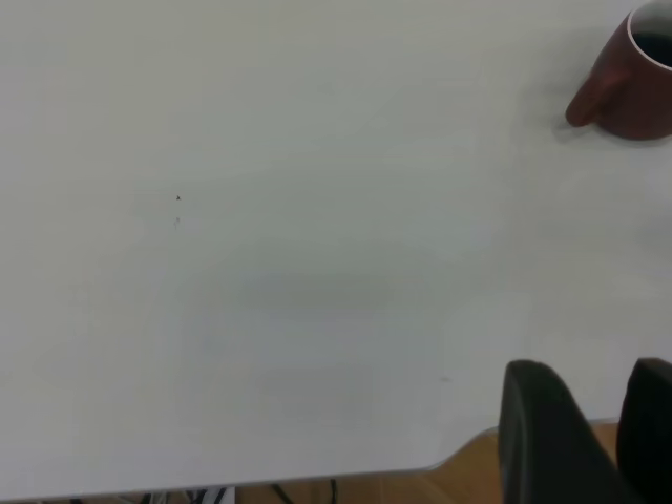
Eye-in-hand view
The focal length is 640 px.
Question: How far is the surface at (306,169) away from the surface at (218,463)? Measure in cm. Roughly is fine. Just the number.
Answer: 25

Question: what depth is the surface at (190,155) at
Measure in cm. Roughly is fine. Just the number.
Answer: 57

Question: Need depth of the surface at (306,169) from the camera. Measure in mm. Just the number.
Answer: 559

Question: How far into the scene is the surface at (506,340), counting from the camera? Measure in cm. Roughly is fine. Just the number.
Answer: 49

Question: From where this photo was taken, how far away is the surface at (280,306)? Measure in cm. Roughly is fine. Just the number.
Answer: 51

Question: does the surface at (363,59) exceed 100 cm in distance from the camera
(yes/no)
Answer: no

